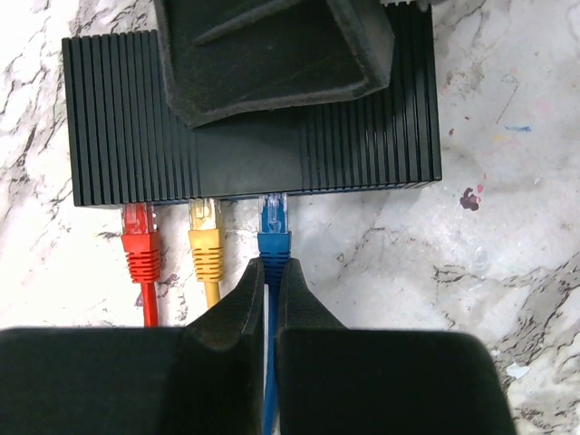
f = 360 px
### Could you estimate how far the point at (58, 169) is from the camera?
around 6.5 inches

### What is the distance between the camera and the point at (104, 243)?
around 6.5 inches

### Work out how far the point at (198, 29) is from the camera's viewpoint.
around 3.6 inches

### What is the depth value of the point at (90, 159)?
around 5.4 inches

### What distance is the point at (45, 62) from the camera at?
around 6.5 inches

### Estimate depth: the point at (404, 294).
around 6.1 inches

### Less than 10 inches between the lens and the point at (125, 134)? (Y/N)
Y

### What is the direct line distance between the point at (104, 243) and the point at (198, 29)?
around 4.5 inches

